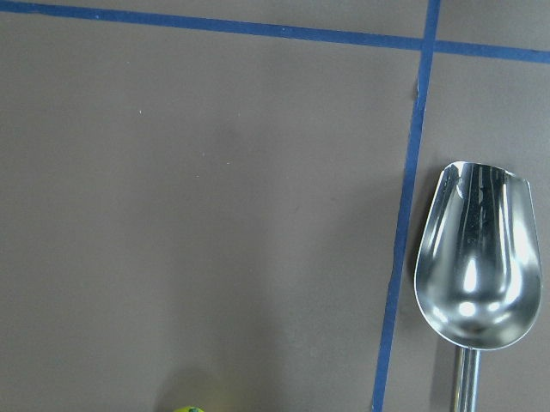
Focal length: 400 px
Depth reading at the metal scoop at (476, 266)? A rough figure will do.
330 millimetres.
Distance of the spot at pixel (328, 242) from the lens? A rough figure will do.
348 millimetres.
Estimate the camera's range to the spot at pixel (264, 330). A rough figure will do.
357 millimetres.
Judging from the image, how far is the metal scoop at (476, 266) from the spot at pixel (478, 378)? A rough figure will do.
104 millimetres.
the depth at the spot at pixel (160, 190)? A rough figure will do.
354 millimetres.
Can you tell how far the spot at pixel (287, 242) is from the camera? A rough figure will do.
350 millimetres.
